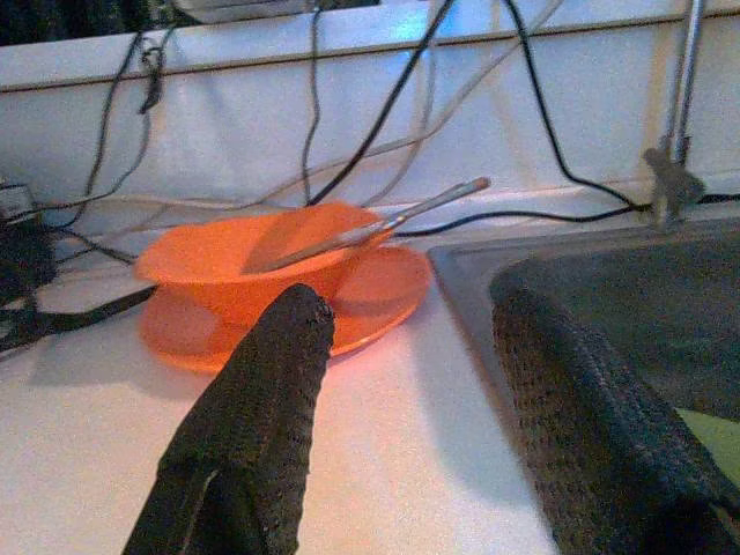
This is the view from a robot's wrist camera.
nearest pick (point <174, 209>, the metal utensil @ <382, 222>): metal utensil @ <382, 222>
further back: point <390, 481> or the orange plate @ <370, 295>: orange plate @ <370, 295>
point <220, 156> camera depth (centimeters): 50.0
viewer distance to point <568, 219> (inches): 20.2
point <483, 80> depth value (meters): 0.468
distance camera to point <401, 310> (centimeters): 32.2
